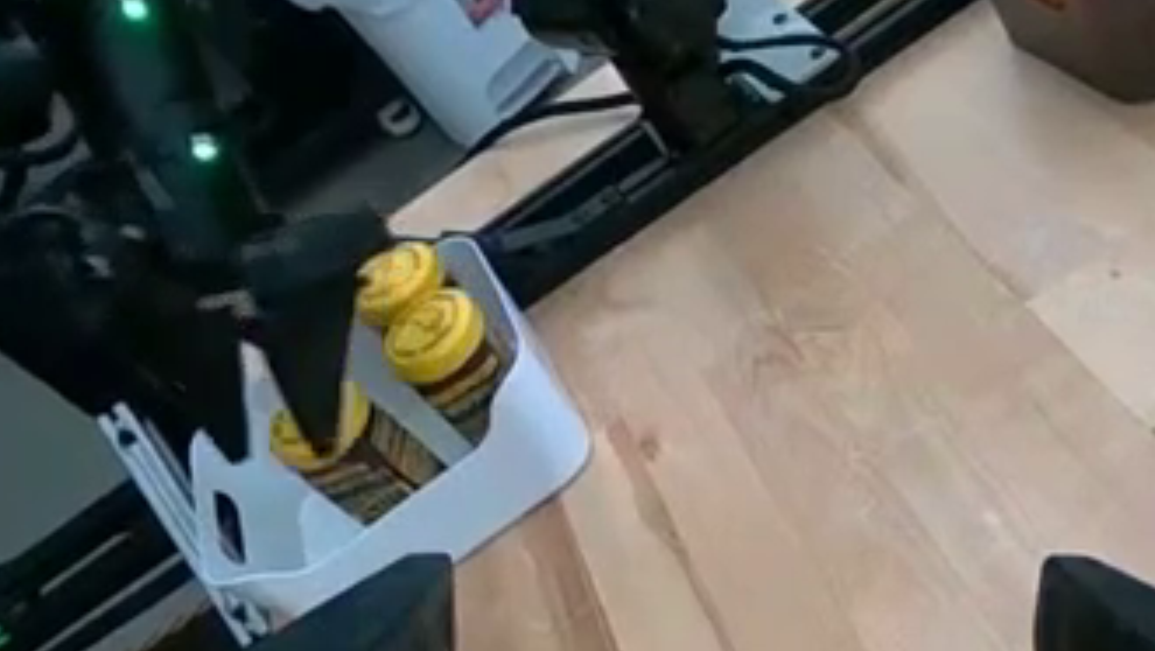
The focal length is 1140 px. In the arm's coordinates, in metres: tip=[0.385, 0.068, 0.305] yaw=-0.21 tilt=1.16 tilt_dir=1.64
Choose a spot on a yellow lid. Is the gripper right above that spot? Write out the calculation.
Yellow lid: at (435, 337)
Spot straight below the gripper: below the picture
Offset right in the picture ≈ -0.241 m
Offset up in the picture ≈ 0.315 m
Picture right, in the arm's axes = (cos(yaw), sin(yaw)) = (cos(-0.21), sin(-0.21)) = (0.978, -0.208)
Picture up, in the arm's axes = (-sin(yaw), cos(yaw)) = (0.208, 0.978)
Move = offset right · picture right + offset up · picture up = -0.241 · (0.978, -0.208) + 0.315 · (0.208, 0.978) = (-0.170, 0.358) m
Target = tip + move = (0.385, 0.068) + (-0.170, 0.358) = (0.215, 0.426) m
Length of the move = √((-0.170)² + 0.358²) = 0.396 m
Lined up (within 0.02 m)? 0.396 ≥ 0.02, so no
